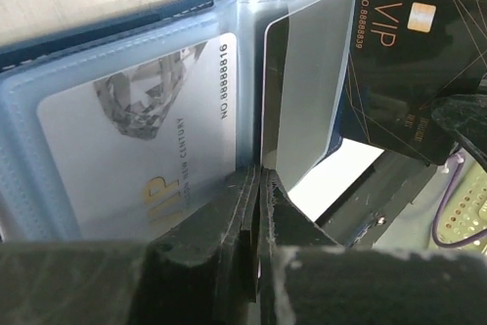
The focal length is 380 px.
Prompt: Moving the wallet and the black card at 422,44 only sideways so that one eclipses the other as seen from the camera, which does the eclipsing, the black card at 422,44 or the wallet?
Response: the wallet

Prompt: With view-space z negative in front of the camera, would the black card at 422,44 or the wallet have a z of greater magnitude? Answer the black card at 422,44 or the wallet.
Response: the black card

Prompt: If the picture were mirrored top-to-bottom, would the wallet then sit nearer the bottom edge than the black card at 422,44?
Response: no

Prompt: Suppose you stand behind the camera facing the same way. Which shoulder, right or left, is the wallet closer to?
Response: left

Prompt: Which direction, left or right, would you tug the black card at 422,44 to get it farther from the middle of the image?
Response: right

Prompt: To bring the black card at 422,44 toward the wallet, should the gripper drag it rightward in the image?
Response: no

